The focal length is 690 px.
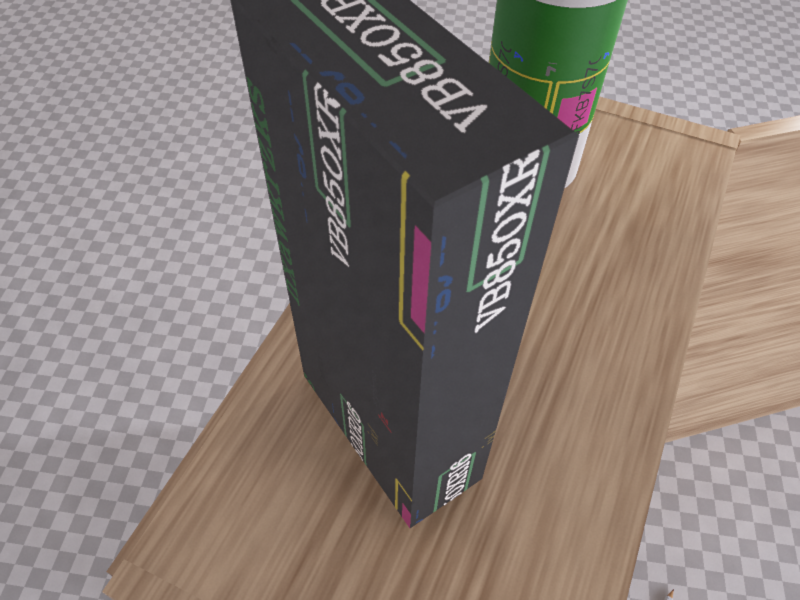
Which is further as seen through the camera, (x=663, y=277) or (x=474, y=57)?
(x=663, y=277)

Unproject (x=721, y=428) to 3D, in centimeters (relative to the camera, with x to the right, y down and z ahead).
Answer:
(40.2, 16.1, 86.5)

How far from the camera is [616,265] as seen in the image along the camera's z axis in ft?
1.191

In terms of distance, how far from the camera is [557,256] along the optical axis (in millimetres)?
366

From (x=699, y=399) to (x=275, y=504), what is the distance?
0.610 m

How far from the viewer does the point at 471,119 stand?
0.144 metres

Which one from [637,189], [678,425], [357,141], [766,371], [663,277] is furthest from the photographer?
[678,425]

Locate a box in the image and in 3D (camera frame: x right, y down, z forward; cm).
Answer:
[402, 226], at (0.1, -1.6, 14.6)

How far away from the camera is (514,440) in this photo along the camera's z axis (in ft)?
0.995

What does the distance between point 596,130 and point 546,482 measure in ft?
0.767

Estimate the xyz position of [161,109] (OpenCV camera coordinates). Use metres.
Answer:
(-0.420, -0.335, 1.217)

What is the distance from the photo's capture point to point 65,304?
965mm

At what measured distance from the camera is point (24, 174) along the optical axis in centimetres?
111.6

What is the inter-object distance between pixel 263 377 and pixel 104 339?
0.697 metres

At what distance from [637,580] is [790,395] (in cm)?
29.7

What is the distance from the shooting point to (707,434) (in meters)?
0.860

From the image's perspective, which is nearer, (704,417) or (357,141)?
(357,141)

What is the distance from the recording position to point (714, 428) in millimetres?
858
